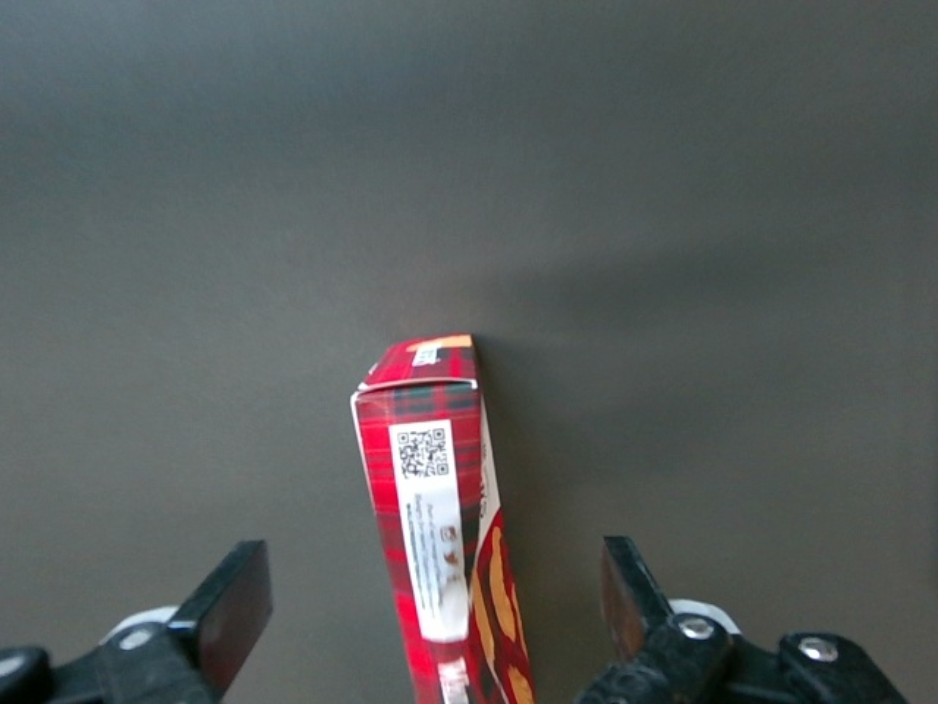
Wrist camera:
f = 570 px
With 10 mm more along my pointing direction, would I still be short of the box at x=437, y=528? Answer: yes
